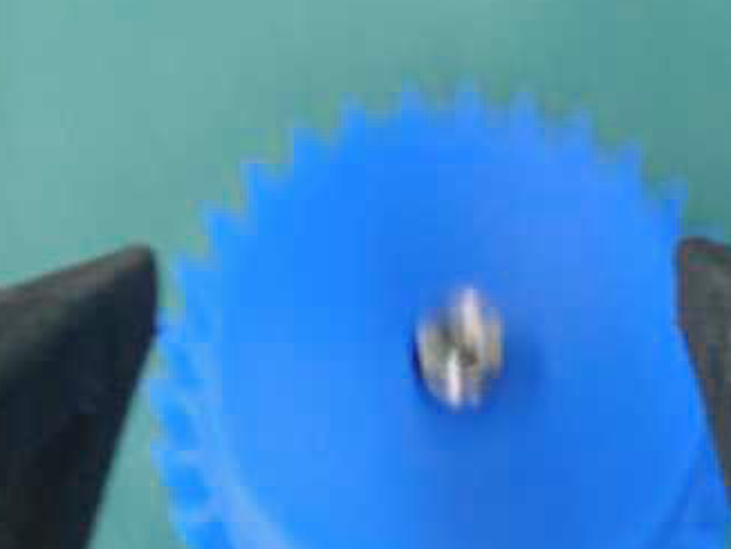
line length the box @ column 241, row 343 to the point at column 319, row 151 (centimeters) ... No box in this image
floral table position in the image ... Can't see any floral table
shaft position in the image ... column 460, row 346
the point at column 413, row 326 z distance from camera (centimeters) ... 20.0
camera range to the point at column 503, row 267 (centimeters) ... 20.2
